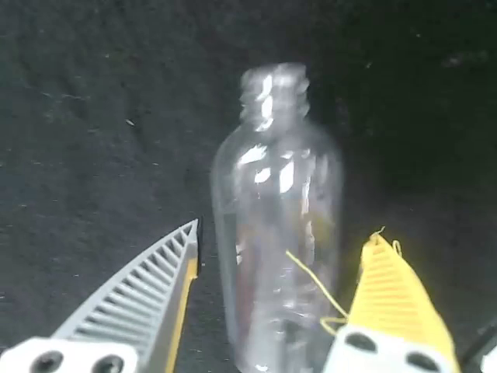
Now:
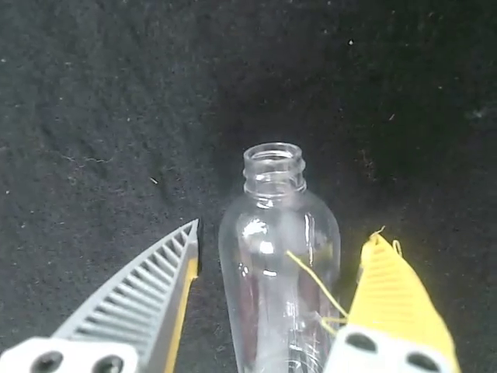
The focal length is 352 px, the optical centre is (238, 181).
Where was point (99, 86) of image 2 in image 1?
[79, 18]
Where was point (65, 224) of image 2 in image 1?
[40, 166]
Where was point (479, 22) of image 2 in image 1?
out of view
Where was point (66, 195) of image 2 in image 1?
[42, 134]
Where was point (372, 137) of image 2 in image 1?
[351, 86]
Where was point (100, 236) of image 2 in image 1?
[75, 180]
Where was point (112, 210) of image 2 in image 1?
[88, 153]
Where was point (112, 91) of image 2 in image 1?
[92, 24]
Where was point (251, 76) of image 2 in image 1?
[233, 15]
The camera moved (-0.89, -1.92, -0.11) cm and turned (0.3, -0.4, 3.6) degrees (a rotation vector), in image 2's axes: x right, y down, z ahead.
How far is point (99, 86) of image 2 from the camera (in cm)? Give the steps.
Match in image 1: (79, 18)
Lens distortion: small
Corrected for the turn = (79, 18) rotated by (-0.3, 0.4, -3.6) degrees = (73, 31)
Shift in y = 31 - 86 = -55 px
Pixels from centre = 31 - 181 = -150 px
Depth = (focal length × move down - pixels from centre × move ahead) / shift = (352 × (-1.92) - (-150) × (-0.11)) / (-55) = (-675.84 - 16.5) / (-55) = -692.34 / (-55) = 12.6 cm
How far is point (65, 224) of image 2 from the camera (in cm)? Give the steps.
Match in image 1: (40, 166)
Lens distortion: small
Corrected for the turn = (40, 166) rotated by (-0.3, 0.4, -3.6) degrees = (43, 180)
Shift in y = 180 - 224 = -44 px
Pixels from centre = 180 - 181 = -1 px
Depth = (focal length × move down - pixels from centre × move ahead) / shift = (352 × (-1.92) - (-1) × (-0.11)) / (-44) = (-675.84 - 0.11) / (-44) = -675.95 / (-44) = 15.4 cm
